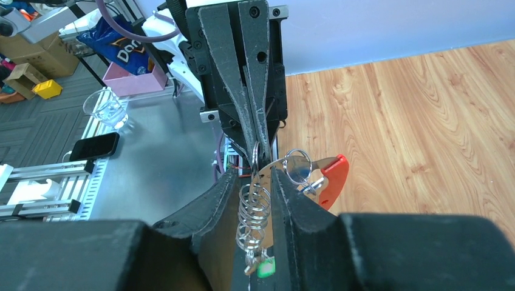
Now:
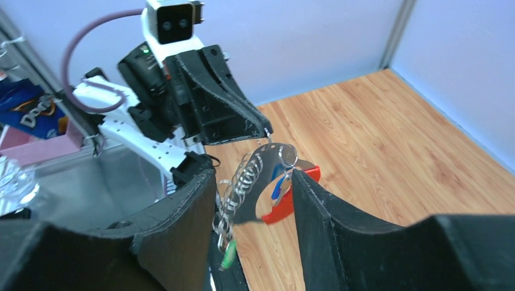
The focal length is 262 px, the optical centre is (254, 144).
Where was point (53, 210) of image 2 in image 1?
[137, 139]
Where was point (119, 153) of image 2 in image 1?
[194, 98]
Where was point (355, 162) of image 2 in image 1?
[461, 157]
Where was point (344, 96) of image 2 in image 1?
[472, 66]
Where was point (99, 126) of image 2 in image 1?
[168, 65]
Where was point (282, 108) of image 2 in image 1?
[376, 73]
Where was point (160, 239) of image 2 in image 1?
on the gripper
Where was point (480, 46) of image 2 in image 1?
out of view
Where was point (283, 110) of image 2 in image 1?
[378, 75]
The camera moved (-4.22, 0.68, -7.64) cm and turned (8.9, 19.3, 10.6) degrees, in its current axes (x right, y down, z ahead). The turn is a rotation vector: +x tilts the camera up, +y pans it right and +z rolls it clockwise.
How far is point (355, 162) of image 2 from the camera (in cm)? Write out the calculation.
Match in image 1: (461, 157)
Lens distortion: small
Without the rotation = (461, 157) rotated by (-8.9, -19.3, -10.6) degrees = (348, 168)
Disparity in x = 348 − 355 = -7 px, too small to triangulate
Estimated depth ≈ 69.6 cm
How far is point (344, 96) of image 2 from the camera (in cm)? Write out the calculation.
Match in image 1: (472, 66)
Lens distortion: small
Without the rotation = (472, 66) rotated by (-8.9, -19.3, -10.6) degrees = (337, 95)
Disparity in x = 337 − 344 = -7 px, too small to triangulate
Estimated depth ≈ 85.6 cm
